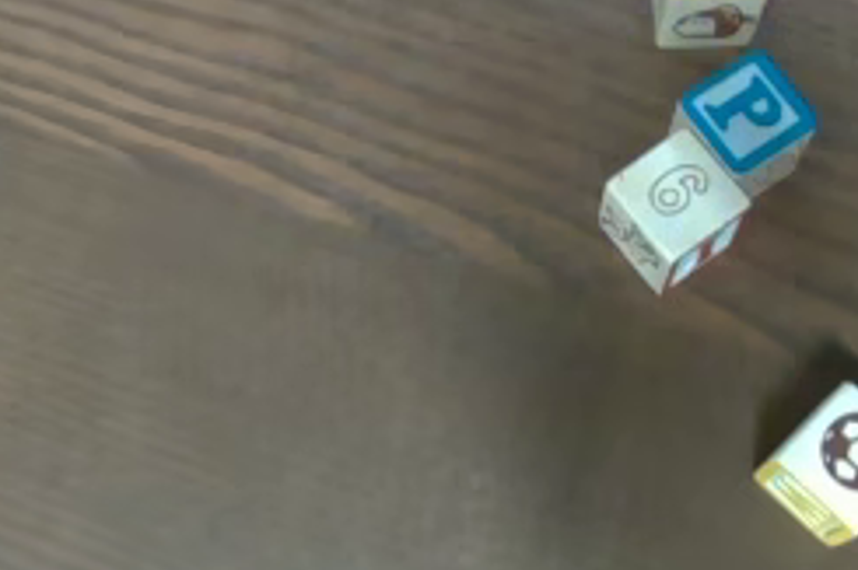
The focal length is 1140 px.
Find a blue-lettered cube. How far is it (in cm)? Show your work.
Position in the image: (744, 110)
Edges: (709, 81), (796, 167)
Size in pixels = sqrt((796 - 709)^2 + (167 - 81)^2) = 122 px
Real size ≈ 3.5 cm
Depth = focal length * real size / size in pixels = 1140 * 3.5 / 122 = 32.7 cm
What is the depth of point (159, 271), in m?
0.354
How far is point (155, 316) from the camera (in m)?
0.351
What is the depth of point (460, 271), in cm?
35.0
